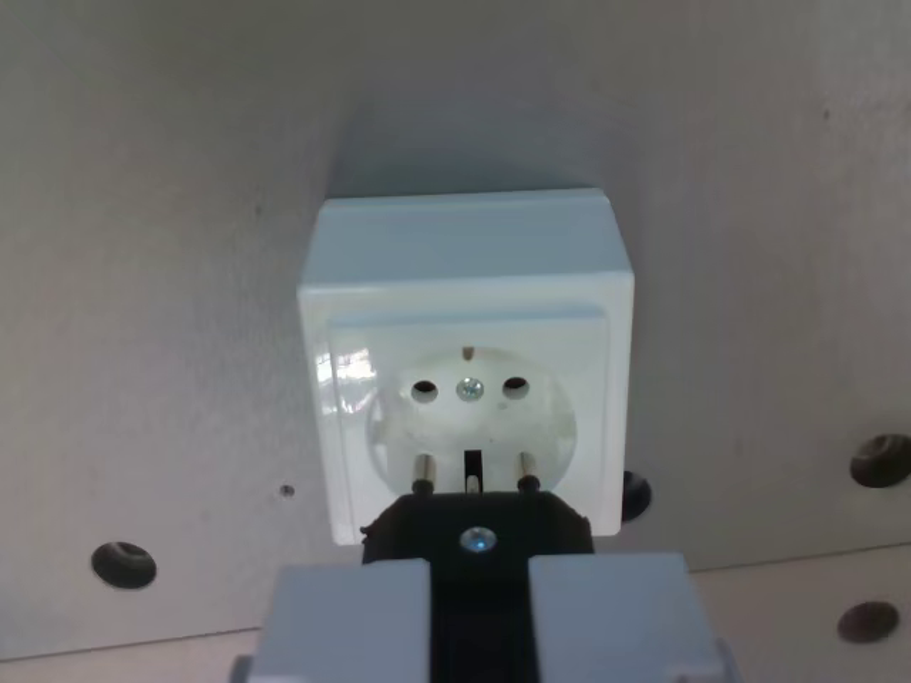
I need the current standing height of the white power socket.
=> Around 5.0 cm
